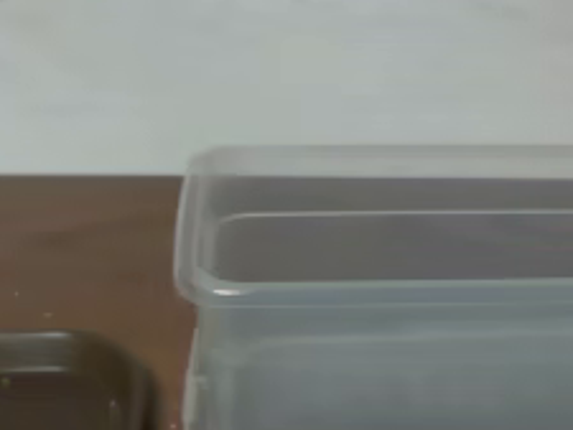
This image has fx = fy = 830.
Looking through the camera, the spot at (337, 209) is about 16 in away.
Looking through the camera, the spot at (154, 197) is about 23 in away.
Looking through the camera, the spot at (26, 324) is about 17 in away.
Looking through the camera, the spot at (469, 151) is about 15 in away.
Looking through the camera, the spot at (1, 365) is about 16 in away.
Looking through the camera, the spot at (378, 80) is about 24 in away.
